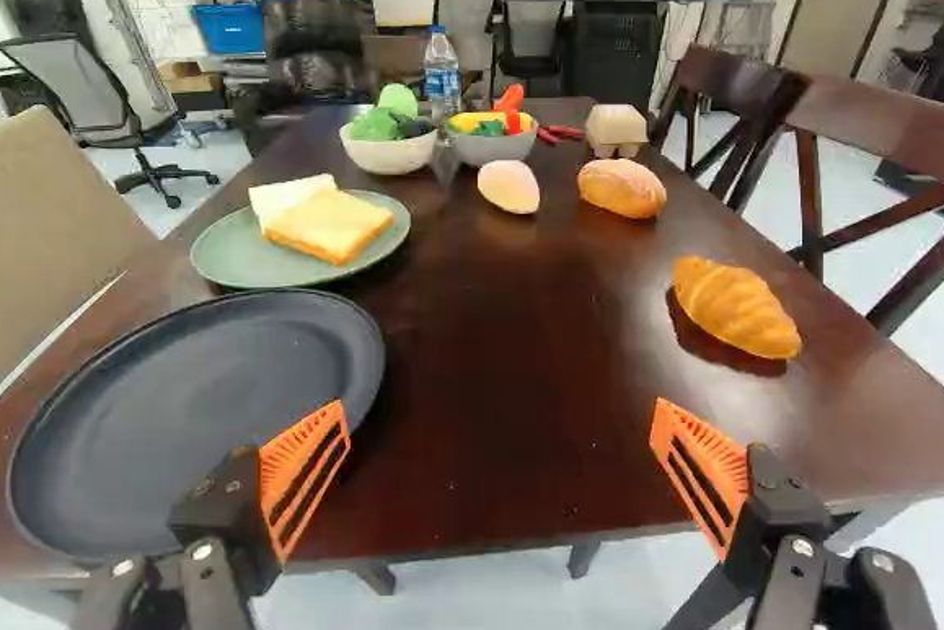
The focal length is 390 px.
The camera is separated from the bread roll by 52.4 cm.
The span of the golden croissant from edge to edge is 6.6 cm.
Of the golden croissant and the empty dark plate at (198, 400), the camera is farther from the golden croissant.
Looking through the camera, the bottle is about 65.3 cm away.
The range from the camera to the green plate at (225, 255) is 43.6 cm.
